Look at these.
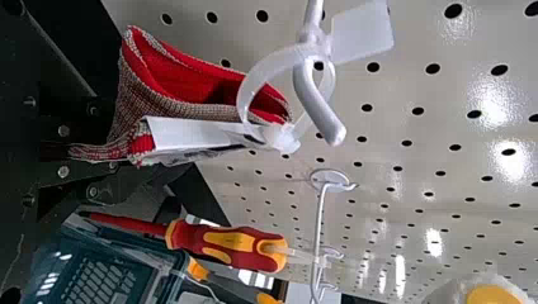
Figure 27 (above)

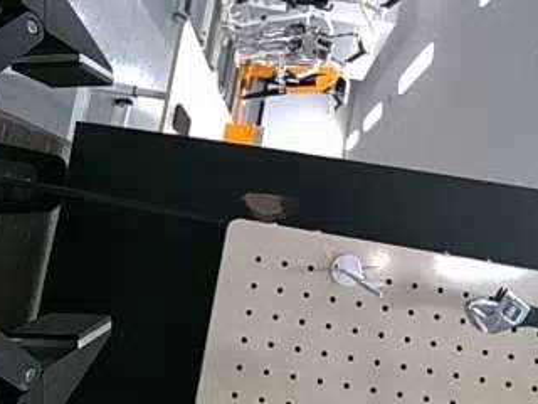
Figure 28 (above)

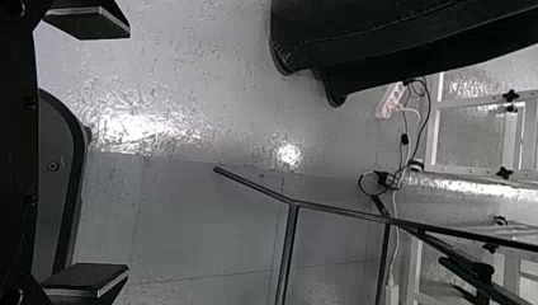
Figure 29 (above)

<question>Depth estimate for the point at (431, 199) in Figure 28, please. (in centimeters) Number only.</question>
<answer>48.2</answer>
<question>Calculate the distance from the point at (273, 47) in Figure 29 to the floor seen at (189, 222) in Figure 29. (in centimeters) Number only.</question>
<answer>54.6</answer>
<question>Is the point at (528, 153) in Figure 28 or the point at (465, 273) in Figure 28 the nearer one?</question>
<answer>point at (465, 273) in Figure 28</answer>
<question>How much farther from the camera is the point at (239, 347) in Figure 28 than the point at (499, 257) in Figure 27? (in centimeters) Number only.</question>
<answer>12.2</answer>
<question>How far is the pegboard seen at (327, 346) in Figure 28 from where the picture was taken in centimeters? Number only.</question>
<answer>39.0</answer>
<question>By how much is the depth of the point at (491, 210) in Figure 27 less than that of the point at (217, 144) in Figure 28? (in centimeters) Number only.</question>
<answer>30.4</answer>
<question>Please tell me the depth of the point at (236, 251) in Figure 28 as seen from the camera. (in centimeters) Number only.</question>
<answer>40.1</answer>
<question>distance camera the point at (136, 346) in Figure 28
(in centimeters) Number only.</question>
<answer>51.2</answer>
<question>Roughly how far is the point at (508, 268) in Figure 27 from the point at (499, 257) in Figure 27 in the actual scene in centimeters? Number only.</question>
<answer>3.0</answer>
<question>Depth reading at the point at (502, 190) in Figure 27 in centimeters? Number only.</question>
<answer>19.5</answer>
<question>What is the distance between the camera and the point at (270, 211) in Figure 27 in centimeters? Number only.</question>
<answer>32.2</answer>
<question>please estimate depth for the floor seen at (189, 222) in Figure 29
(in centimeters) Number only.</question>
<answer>70.1</answer>
